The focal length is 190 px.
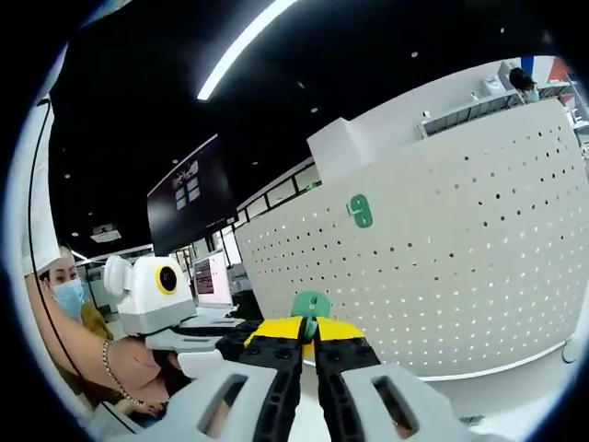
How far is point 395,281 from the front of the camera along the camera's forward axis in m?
0.239

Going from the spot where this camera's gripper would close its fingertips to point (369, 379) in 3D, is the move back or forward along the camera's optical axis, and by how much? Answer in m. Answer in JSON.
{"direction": "back", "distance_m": 0.082}

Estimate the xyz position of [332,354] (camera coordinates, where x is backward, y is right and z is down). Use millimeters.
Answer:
(-65, 11, 51)

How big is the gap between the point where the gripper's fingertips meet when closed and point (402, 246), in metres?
0.154

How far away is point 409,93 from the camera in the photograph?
1954mm

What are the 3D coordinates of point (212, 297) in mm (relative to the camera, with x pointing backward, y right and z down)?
(-755, -415, 320)

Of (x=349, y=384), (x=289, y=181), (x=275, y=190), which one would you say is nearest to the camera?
(x=349, y=384)

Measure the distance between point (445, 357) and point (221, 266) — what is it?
30.56 inches

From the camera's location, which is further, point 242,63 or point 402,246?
point 242,63

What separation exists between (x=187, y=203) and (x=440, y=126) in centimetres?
256.5

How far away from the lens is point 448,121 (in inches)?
61.33

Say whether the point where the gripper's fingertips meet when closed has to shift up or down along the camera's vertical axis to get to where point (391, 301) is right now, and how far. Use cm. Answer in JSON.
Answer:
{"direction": "down", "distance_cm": 5.3}

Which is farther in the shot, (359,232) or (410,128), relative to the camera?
(410,128)

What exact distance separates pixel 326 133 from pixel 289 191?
177.7 centimetres

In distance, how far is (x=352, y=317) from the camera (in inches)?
11.56

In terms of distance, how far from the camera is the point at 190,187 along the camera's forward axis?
672mm

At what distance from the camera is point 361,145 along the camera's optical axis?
8.627 ft

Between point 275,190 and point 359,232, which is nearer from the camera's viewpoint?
point 359,232

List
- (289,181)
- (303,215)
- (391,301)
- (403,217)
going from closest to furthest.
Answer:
(403,217) < (391,301) < (303,215) < (289,181)

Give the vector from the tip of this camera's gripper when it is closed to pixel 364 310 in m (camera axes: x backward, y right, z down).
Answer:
(-0.149, 0.082, 0.078)

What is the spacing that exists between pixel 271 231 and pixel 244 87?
230.8cm

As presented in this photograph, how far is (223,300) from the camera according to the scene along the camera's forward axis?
0.705 metres

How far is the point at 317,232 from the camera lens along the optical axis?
1.022 ft

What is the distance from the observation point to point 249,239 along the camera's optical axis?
442mm

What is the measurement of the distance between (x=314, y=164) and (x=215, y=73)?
2770 millimetres

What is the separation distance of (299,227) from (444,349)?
0.318m

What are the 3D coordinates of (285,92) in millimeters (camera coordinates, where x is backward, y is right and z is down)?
(-2109, -257, -1749)
